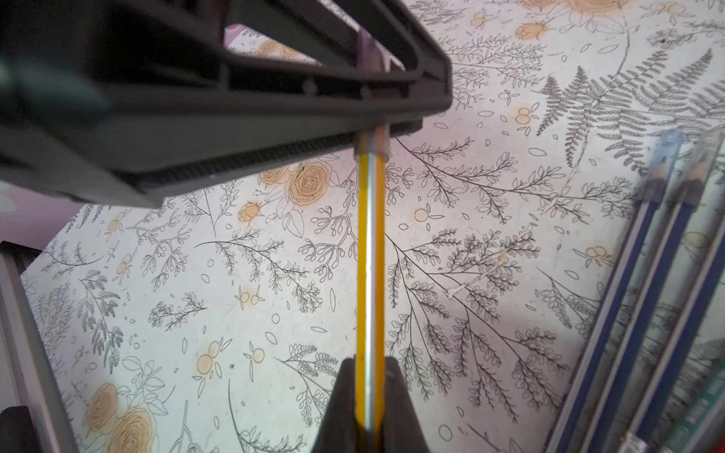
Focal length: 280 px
### From where this photo was taken, how far away is the yellow pencil at 369,254? Reply in plain English.
The camera is 3.4 inches from the yellow pencil at 369,254.

### From where this photo was taken, how far away is point 474,64? Reply in plain English.
The camera is 8.7 inches from point 474,64.

### From where this photo was taken, how far away is point 581,50? Reply in plain English.
The camera is 7.7 inches from point 581,50.

